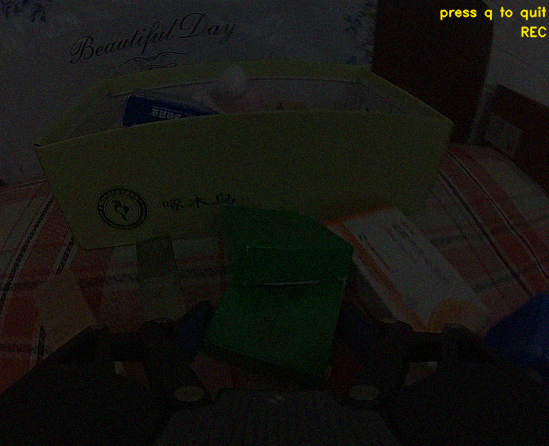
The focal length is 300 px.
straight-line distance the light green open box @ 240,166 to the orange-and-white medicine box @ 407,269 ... 117 mm.
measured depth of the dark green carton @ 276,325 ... 130 mm.
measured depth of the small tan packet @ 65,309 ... 124 mm.
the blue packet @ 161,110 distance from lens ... 142 mm.
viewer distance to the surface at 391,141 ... 176 mm.
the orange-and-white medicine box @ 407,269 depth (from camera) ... 165 mm.
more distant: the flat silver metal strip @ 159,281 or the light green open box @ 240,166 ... The light green open box.
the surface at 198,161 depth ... 160 mm.
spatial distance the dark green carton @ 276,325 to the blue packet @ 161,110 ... 124 mm.
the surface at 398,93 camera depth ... 230 mm.
